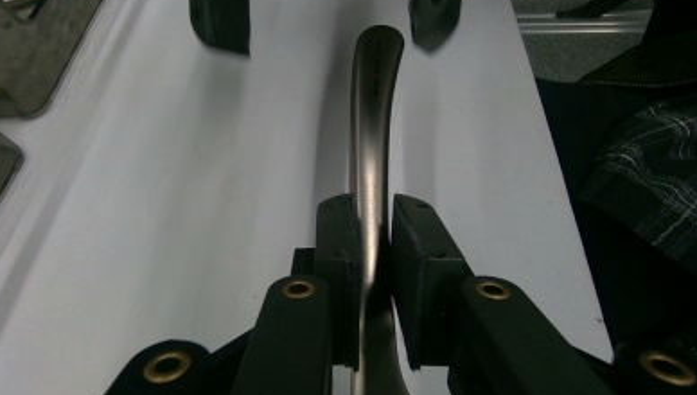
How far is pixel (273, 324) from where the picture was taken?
approximately 2.3in

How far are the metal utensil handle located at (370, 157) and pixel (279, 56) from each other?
approximately 5.3in

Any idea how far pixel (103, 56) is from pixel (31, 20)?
approximately 1.4in

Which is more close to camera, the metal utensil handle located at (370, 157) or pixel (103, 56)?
the metal utensil handle located at (370, 157)

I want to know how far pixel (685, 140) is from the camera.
approximately 9.6in

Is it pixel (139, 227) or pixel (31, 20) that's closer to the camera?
pixel (139, 227)

